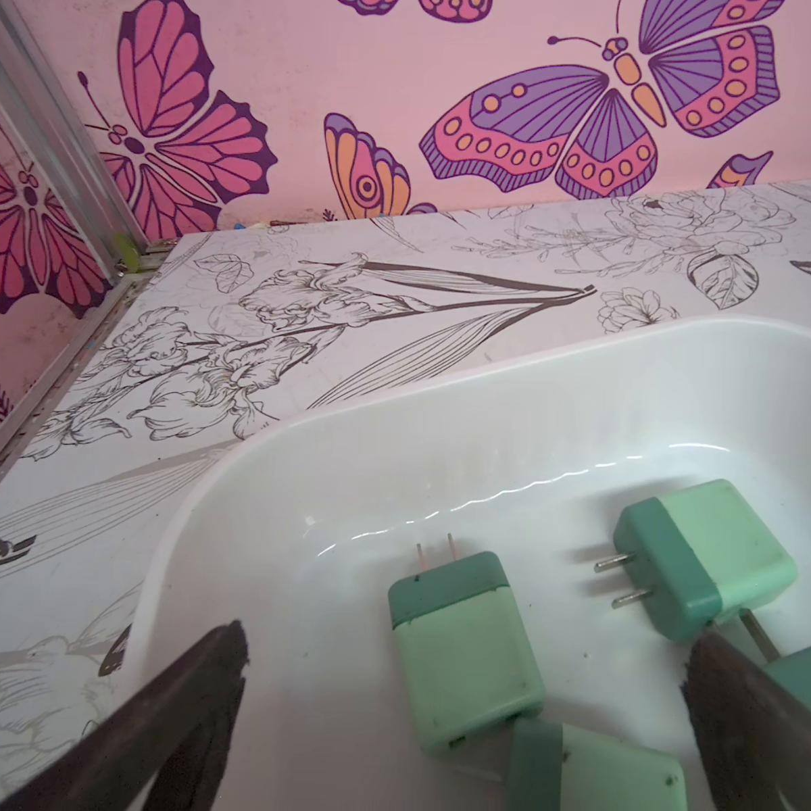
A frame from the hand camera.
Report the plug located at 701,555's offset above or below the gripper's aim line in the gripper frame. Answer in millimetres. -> 28 millimetres down
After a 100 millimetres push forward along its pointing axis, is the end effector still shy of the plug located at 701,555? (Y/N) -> N
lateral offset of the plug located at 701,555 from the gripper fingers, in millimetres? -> 81 millimetres to the right
